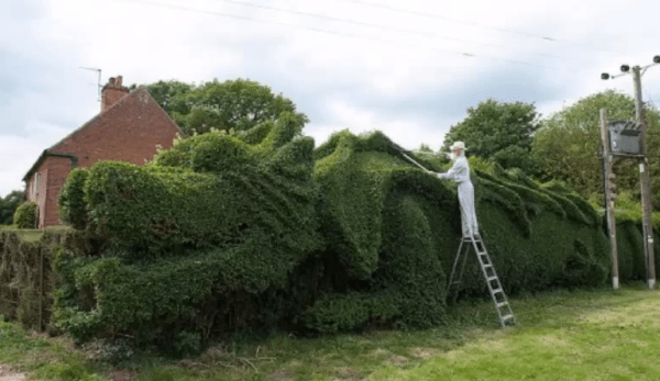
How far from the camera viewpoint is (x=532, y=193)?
1172 cm

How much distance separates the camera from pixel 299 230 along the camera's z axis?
660 centimetres

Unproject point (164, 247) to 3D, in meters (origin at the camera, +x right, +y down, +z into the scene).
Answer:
(-1.83, 0.63, 5.77)

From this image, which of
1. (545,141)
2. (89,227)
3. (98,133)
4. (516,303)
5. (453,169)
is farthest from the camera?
(545,141)

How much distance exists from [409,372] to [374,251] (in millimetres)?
2155

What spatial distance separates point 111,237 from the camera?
5723 mm

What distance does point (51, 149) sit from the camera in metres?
22.5

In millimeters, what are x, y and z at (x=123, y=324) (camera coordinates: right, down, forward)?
(-2063, 1343, 5219)

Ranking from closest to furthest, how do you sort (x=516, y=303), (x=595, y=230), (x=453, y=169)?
(x=453, y=169) < (x=516, y=303) < (x=595, y=230)

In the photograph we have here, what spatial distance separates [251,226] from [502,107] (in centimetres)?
2856

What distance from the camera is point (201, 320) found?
6.22 meters

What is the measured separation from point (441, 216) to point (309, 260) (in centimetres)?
311

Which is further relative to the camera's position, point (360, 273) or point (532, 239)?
point (532, 239)

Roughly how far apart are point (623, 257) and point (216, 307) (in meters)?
13.7

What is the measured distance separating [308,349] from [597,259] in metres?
10.4

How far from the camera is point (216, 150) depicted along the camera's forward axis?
6.30 meters

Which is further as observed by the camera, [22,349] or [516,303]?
[516,303]

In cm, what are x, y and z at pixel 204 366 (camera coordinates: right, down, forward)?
(-136, 190, 564)

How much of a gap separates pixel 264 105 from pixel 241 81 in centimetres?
223

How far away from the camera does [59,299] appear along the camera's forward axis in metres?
5.84

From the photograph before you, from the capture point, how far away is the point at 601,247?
1402cm

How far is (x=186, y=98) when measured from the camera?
33.0m
